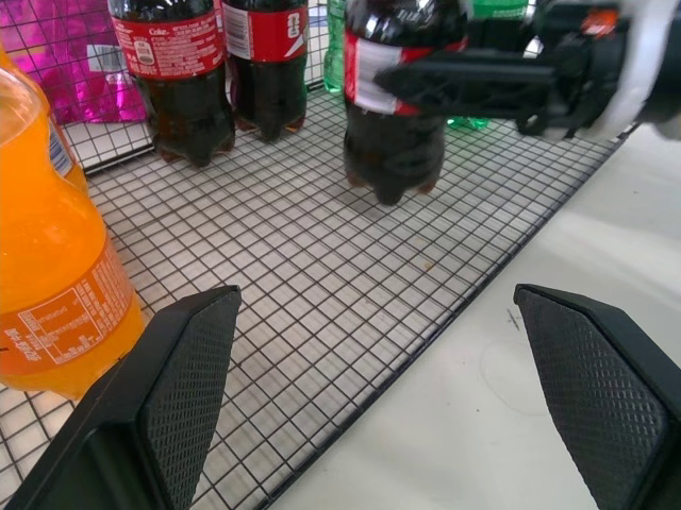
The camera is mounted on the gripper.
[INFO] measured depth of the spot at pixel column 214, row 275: 241 mm
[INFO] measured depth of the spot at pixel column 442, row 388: 196 mm
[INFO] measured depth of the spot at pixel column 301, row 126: 361 mm
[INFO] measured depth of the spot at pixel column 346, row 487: 165 mm
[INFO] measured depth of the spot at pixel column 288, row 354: 207 mm
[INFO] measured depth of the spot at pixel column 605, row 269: 253 mm
